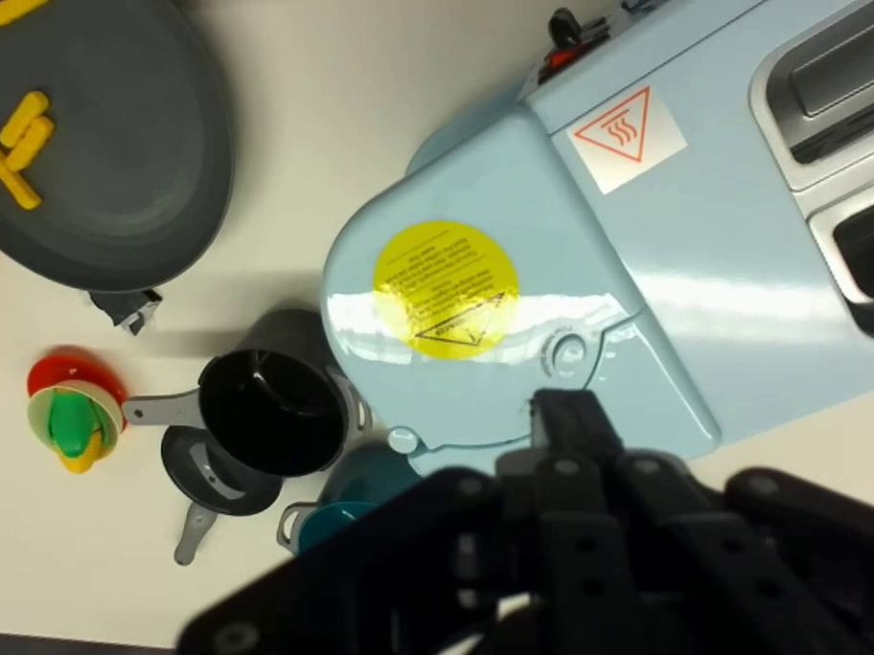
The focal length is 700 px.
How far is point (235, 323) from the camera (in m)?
0.583
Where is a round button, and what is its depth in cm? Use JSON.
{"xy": [571, 346], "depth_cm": 30.4}
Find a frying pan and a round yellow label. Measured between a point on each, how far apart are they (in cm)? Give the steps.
Frying pan: pixel (128, 175), depth ≈ 53.1 cm
Round yellow label: pixel (444, 271), depth ≈ 30.0 cm
Difference across the image ≈ 25.4 cm
Depth difference = 53.1 - 30.0 = 23.1 cm
Total distance = √(difference across the image² + depth difference²) = √(25.4² + 23.1²) = 34.3 cm
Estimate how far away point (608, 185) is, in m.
0.276
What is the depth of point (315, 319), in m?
0.548
